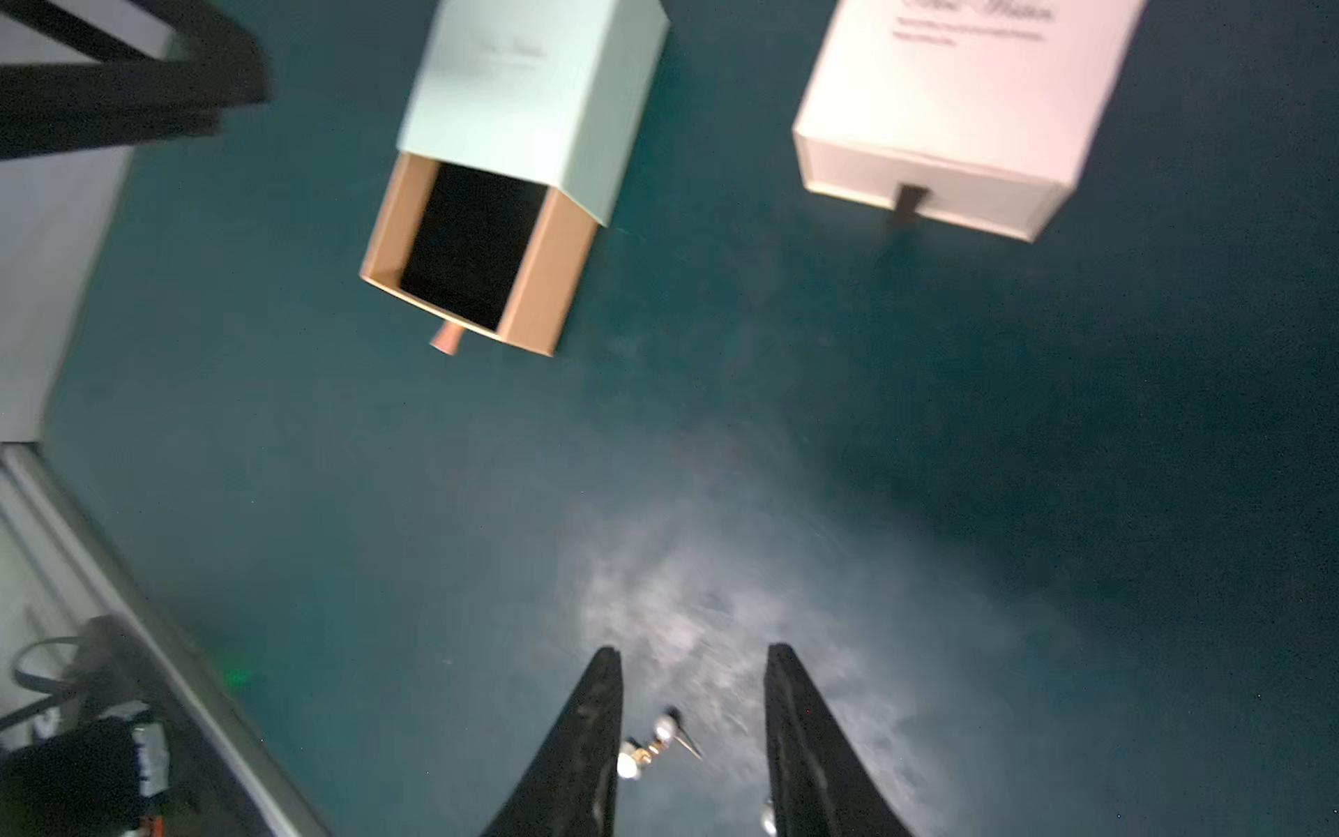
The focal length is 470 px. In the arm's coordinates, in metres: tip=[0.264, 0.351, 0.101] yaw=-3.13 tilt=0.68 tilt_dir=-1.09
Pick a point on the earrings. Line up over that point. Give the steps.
Earrings: at (663, 737)
Spot straight below the gripper: (767, 588)
Error right in the picture ≈ -0.043 m
Error up in the picture ≈ -0.057 m
Picture right, in the arm's axes = (cos(yaw), sin(yaw)) = (cos(-3.13), sin(-3.13)) = (-1.000, -0.012)
Picture up, in the arm's axes = (-sin(yaw), cos(yaw)) = (0.012, -1.000)
Move = error right × picture right + error up × picture up = -0.043 × (-1.000, -0.012) + (-0.057) × (0.012, -1.000) = (0.042, 0.058) m
Goal = tip + move = (0.264, 0.351) + (0.042, 0.058) = (0.306, 0.409) m
Distance to move = √(0.042² + 0.058²) = 0.072 m
Lined up before the move (within 0.02 m)? 0.072 ≥ 0.02, so no
